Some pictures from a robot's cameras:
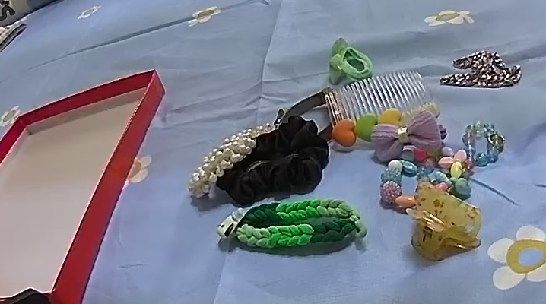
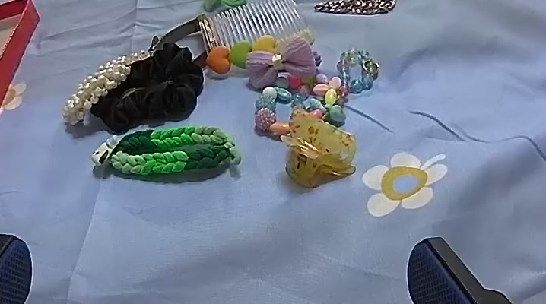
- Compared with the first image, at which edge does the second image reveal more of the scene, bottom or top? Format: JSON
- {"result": "bottom"}
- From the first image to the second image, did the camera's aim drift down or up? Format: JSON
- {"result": "down"}
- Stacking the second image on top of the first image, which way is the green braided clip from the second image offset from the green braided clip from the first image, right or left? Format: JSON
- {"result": "left"}
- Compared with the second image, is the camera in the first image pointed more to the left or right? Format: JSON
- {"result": "left"}
